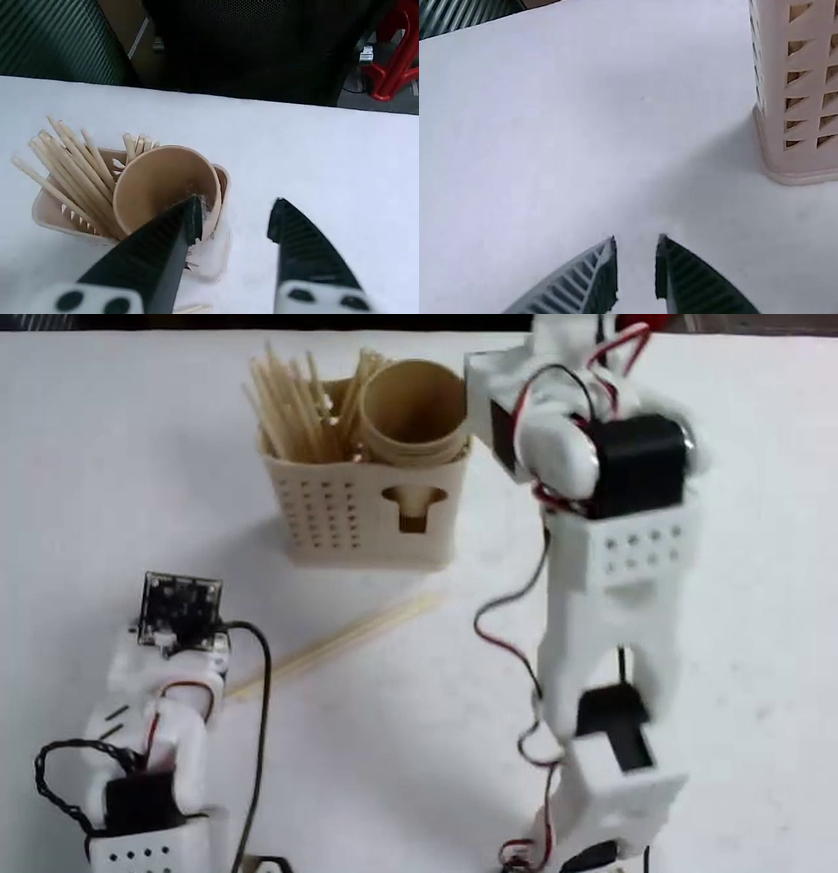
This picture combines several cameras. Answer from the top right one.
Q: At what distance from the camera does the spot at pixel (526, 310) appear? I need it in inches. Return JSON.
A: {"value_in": 3.7}
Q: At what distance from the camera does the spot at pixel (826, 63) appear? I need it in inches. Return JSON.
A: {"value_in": 6.8}
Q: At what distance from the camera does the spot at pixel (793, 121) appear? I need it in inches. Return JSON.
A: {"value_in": 8.2}
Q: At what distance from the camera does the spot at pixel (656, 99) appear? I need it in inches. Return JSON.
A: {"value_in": 12.2}
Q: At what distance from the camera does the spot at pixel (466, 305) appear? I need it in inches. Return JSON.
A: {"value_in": 9.9}
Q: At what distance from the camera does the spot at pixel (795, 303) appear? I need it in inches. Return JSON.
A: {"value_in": 7.7}
